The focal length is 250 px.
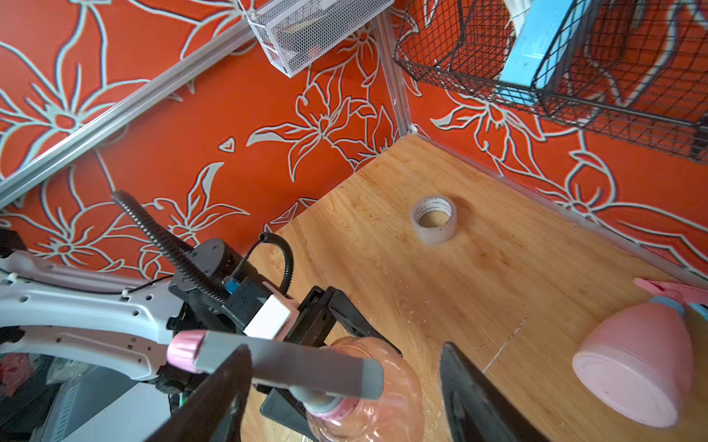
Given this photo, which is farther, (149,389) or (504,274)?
(149,389)

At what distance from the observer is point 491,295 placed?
1.414ft

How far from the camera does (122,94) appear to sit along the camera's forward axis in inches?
19.38

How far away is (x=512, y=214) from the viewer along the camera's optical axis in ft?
1.654

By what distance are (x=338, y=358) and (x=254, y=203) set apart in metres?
0.699

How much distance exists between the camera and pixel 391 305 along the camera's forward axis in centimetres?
48.9

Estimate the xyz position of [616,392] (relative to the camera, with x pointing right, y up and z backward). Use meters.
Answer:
(0.308, -0.188, -0.282)

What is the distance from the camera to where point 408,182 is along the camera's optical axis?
0.670 meters

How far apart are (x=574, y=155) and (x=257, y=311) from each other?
53.5cm

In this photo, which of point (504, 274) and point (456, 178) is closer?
point (504, 274)

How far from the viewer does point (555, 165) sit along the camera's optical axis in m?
0.458

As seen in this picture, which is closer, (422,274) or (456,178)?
(422,274)

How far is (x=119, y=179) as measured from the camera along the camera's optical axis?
1.846 feet

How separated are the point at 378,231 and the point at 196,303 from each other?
0.429m

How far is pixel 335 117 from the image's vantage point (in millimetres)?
720

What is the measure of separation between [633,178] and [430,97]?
43.1 cm

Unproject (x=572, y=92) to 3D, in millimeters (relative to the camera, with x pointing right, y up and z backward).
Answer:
(337, 171, -368)

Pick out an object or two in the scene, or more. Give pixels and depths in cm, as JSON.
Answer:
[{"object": "pink bottle", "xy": [631, 368], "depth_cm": 25.9}, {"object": "pink-and-grey nozzle", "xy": [291, 369], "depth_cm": 9.9}]
